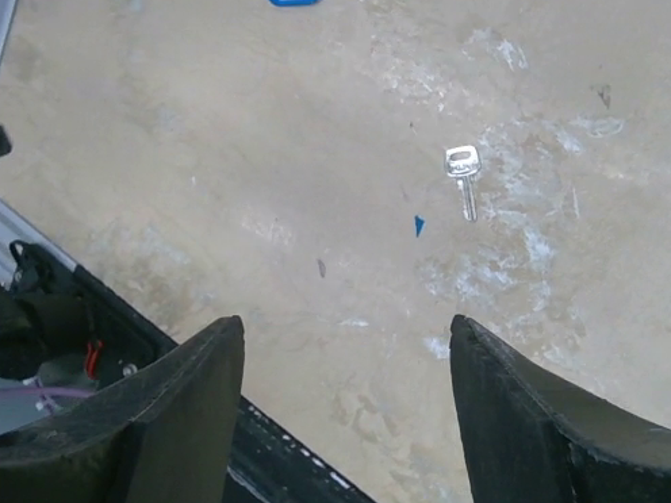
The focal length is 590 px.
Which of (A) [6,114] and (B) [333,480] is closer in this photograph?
(B) [333,480]

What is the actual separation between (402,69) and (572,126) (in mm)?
128

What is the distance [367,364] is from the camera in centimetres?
46.3

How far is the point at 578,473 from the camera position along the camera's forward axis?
6.4 centimetres

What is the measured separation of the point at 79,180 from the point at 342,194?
293 mm

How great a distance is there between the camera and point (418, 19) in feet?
1.388

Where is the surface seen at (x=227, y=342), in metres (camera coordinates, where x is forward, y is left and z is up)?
(0.129, 0.023, -0.020)

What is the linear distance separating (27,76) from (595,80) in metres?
0.547

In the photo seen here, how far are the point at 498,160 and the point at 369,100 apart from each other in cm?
10.8

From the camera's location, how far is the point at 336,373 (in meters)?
0.476

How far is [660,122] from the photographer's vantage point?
1.177 ft

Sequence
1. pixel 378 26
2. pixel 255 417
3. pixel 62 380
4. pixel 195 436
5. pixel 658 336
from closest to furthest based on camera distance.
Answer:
pixel 195 436 → pixel 658 336 → pixel 378 26 → pixel 255 417 → pixel 62 380

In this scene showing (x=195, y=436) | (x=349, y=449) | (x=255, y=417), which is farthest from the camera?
(x=255, y=417)

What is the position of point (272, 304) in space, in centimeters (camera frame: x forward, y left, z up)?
(49.8, 5.3, -4.5)

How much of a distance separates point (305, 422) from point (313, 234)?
15.9 cm

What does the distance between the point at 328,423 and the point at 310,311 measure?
0.094 metres

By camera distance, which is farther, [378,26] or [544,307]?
[378,26]

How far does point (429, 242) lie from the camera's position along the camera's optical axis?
17.02 inches

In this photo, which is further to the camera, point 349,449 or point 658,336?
point 349,449

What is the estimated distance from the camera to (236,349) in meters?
0.139

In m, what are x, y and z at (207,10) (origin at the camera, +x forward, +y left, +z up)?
(0.505, 0.109, 0.206)

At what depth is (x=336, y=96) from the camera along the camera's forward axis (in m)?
0.457

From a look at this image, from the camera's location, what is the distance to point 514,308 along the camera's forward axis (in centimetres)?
40.8
